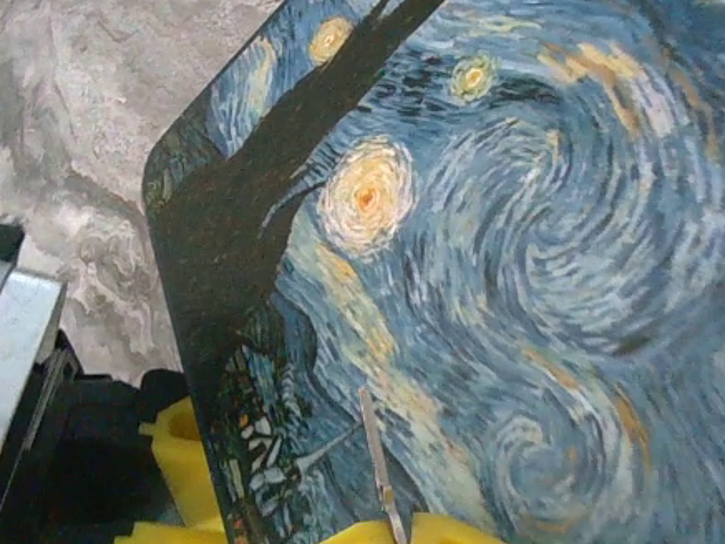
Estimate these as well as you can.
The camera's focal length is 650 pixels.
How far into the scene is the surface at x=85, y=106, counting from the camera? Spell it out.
thirty-seven centimetres
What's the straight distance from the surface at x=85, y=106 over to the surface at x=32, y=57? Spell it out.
nine centimetres
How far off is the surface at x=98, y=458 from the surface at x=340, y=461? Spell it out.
seven centimetres
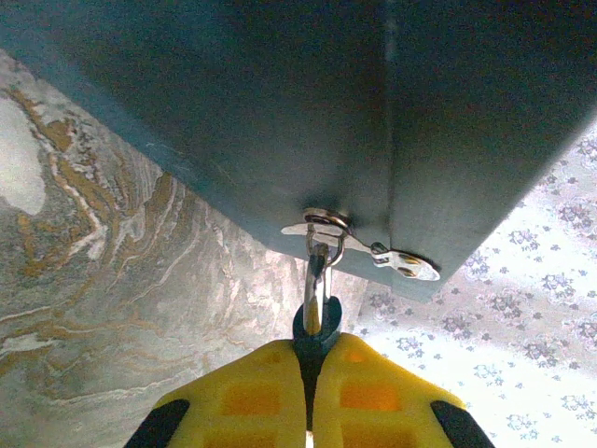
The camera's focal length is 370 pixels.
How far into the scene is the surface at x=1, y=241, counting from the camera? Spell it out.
six centimetres
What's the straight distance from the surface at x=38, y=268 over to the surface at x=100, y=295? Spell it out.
two centimetres
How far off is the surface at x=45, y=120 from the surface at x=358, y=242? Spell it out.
eight centimetres
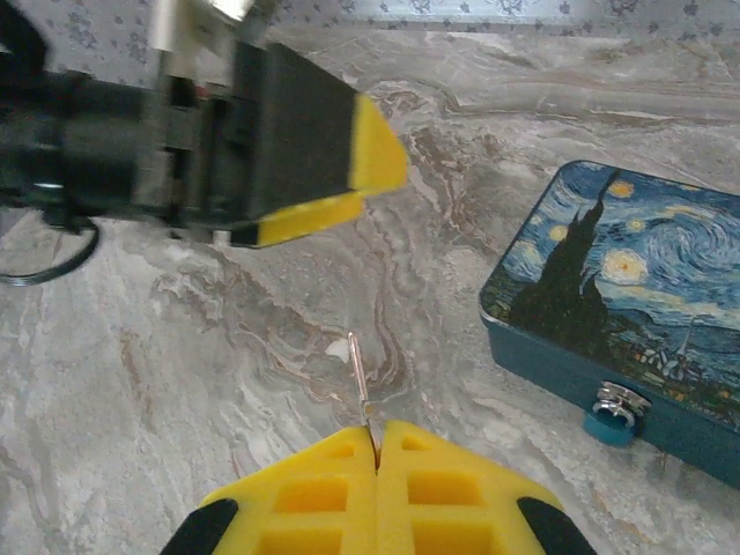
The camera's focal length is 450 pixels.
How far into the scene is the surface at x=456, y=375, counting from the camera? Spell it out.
thirty-one centimetres
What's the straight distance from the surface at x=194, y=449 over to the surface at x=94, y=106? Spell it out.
twenty-six centimetres
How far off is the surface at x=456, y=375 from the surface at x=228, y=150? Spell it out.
twenty-two centimetres
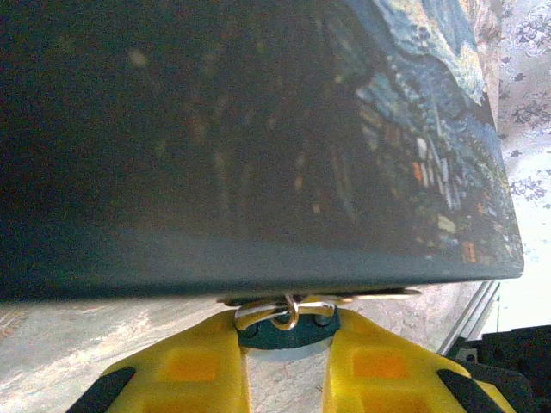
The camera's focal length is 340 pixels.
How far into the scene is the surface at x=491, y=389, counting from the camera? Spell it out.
twelve centimetres
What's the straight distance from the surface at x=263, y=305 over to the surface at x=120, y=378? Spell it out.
three centimetres
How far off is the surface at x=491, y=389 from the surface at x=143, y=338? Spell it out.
thirteen centimetres
